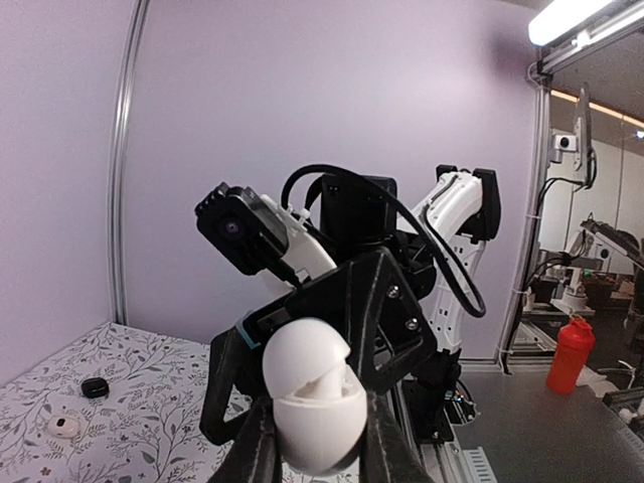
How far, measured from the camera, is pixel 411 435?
50.9 cm

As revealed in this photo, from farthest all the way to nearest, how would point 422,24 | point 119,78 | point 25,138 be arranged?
point 119,78 → point 422,24 → point 25,138

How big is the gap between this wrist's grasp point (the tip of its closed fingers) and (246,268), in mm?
121

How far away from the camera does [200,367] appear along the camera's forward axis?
2.186ft

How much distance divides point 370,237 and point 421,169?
51.8cm

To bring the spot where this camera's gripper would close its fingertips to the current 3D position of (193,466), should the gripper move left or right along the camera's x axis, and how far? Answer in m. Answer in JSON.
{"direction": "left", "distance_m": 0.179}

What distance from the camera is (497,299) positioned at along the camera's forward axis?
2.460ft

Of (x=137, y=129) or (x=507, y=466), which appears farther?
(x=137, y=129)

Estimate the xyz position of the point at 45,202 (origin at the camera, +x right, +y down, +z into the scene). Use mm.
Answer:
(-561, -71, 549)

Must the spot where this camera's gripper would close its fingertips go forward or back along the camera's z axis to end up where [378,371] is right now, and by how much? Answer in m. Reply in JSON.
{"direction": "forward", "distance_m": 0.038}

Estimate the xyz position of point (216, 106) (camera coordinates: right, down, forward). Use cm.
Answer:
(-23.9, -30.6, 74.0)

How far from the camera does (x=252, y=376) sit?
0.20m

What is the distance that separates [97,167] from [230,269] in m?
0.42

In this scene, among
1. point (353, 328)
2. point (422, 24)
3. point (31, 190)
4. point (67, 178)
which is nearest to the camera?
point (353, 328)

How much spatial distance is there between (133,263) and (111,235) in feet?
0.31

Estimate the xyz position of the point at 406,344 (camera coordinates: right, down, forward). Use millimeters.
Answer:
(46, 56, 170)

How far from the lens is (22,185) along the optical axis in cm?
48.0

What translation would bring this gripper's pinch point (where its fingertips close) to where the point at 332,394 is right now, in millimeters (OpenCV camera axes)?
(3, -16, -22)

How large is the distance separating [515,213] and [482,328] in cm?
29.0

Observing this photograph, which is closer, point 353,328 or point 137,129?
point 353,328

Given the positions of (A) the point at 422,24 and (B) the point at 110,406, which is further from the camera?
(A) the point at 422,24

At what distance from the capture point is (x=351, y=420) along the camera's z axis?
0.232ft

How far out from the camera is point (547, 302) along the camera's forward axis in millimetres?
1203

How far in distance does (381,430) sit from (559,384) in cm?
80.6

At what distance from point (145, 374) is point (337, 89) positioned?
732mm

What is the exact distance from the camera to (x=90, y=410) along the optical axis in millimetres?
450

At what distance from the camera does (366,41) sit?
2.259ft
